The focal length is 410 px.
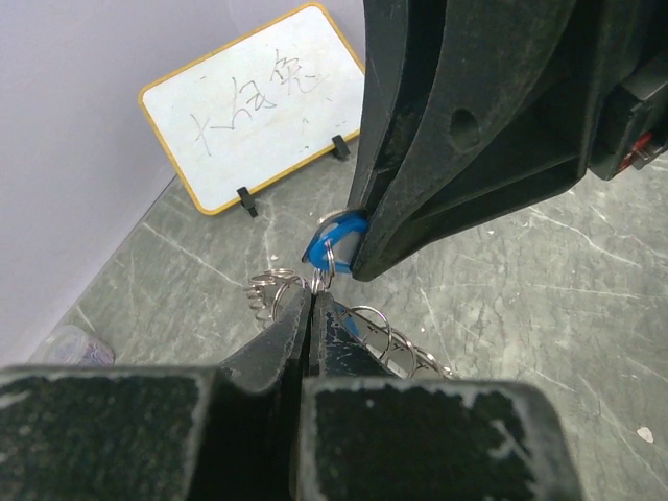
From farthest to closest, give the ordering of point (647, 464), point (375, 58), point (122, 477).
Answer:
point (647, 464) > point (375, 58) > point (122, 477)

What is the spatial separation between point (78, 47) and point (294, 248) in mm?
389

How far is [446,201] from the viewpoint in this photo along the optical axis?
12.0cm

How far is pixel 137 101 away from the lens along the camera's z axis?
2.011ft

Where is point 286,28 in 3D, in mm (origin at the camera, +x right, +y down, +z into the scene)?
(-67, -325, 587)

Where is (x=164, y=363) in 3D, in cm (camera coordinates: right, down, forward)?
(-18.8, 12.3, 45.2)

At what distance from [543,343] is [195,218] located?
18.47 inches

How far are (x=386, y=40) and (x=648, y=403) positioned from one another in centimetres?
35.0

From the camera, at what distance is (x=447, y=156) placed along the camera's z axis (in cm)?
8.8

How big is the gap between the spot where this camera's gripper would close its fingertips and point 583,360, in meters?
0.286

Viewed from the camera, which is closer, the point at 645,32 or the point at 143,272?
the point at 645,32

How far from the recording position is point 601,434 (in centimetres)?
30.1

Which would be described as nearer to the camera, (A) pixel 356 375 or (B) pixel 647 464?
(A) pixel 356 375

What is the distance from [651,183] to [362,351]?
18.46 inches

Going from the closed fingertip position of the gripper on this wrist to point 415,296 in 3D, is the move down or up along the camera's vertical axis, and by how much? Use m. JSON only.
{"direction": "down", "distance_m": 0.026}

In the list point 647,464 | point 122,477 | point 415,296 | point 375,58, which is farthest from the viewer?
point 415,296

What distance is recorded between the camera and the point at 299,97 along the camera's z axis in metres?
0.572

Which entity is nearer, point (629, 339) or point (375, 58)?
point (375, 58)

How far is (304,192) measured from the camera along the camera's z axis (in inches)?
22.02

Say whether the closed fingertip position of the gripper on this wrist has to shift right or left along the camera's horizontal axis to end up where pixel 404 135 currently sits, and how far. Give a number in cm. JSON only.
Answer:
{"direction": "right", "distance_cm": 1.7}

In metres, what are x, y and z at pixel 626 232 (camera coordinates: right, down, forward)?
(0.285, -0.020, 0.393)

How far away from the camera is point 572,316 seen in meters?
0.359

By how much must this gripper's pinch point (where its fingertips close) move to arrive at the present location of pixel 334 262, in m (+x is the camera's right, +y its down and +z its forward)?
(-0.001, -0.016, -0.007)

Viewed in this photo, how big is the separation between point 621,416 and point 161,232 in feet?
1.882

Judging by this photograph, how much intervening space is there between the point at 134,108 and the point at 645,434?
709 mm

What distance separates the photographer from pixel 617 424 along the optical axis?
30.2 centimetres

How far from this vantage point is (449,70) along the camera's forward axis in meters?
0.077
